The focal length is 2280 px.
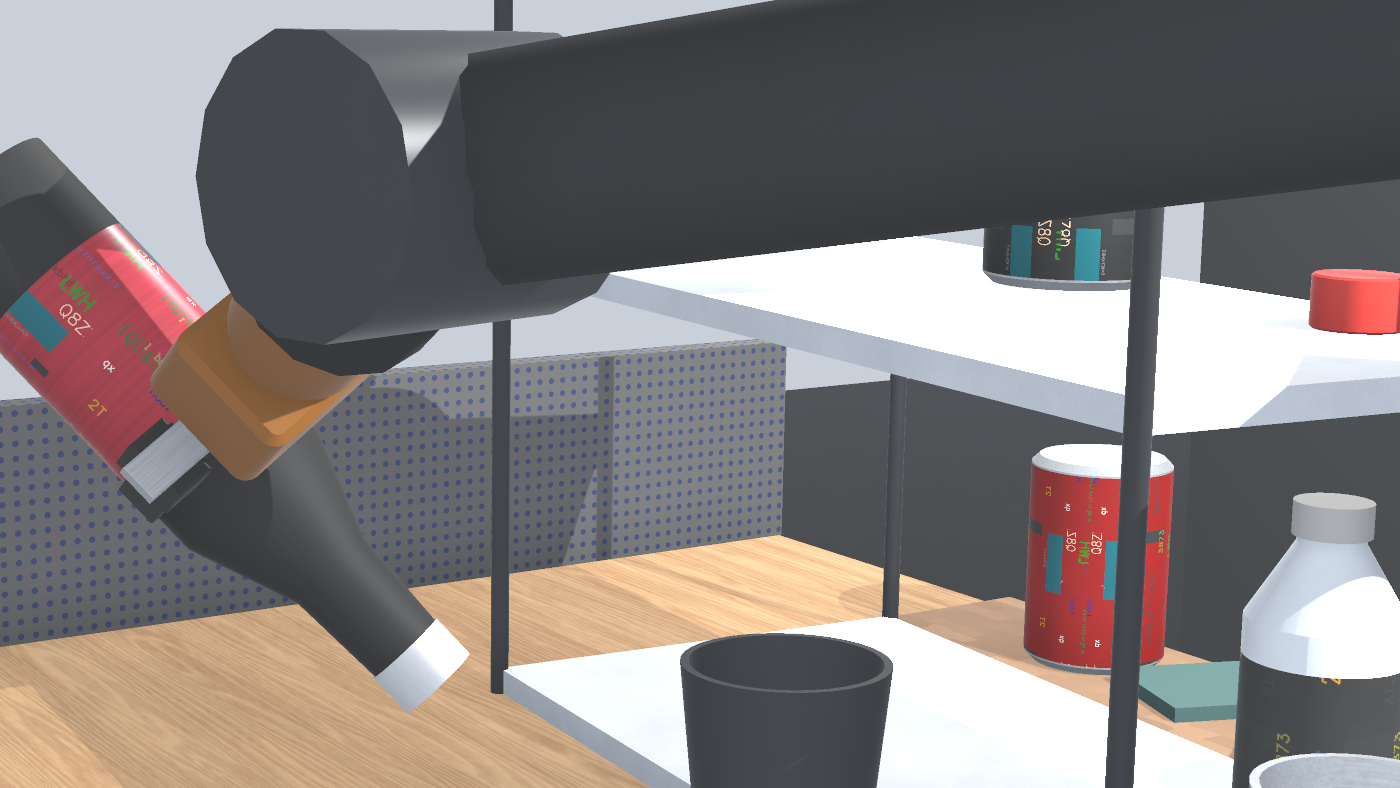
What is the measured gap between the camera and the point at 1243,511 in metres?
2.46

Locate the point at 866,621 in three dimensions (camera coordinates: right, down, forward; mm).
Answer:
(90, 123, 1236)

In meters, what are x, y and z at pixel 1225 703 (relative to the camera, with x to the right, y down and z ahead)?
(0.257, 0.151, 1.116)

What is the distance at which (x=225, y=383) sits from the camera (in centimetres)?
68.3

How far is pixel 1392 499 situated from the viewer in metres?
2.30

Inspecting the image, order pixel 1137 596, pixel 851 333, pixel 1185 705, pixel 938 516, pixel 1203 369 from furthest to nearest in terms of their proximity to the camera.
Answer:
pixel 938 516 > pixel 1185 705 > pixel 851 333 > pixel 1203 369 > pixel 1137 596

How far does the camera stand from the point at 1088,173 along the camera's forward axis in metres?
0.50

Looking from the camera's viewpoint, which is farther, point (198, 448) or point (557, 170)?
point (198, 448)

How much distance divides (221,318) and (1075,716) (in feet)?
1.74

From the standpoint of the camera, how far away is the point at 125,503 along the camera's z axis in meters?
1.24

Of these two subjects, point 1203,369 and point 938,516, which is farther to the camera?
point 938,516

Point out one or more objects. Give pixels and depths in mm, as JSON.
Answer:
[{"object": "cylinder", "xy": [1355, 301], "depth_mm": 852}]

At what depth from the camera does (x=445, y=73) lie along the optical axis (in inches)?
22.26

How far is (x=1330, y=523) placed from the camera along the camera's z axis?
2.755 ft

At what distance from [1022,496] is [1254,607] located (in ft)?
14.35

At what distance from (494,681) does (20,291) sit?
1.423 feet

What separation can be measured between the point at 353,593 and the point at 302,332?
0.732 feet

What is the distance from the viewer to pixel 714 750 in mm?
782
